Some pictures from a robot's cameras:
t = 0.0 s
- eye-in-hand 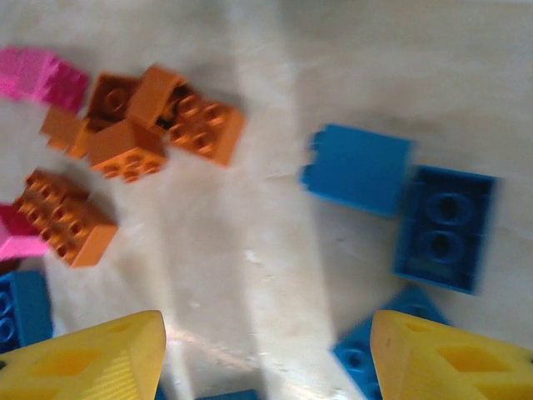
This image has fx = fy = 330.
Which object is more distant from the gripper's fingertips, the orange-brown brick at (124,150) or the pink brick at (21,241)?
The pink brick
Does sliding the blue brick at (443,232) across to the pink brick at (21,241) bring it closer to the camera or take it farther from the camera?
Farther
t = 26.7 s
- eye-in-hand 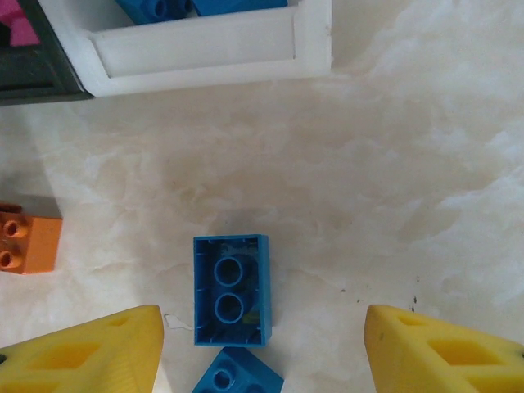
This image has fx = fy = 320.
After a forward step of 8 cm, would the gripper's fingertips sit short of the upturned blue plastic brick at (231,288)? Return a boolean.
False
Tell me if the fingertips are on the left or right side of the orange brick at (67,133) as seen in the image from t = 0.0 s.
Right
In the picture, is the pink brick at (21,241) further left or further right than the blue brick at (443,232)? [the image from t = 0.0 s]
Left
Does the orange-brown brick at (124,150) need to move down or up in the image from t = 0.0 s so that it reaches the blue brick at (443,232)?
Down
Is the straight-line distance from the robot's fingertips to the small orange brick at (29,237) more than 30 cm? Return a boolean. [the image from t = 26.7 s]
False
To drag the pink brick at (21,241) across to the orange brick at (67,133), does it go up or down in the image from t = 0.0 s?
Up
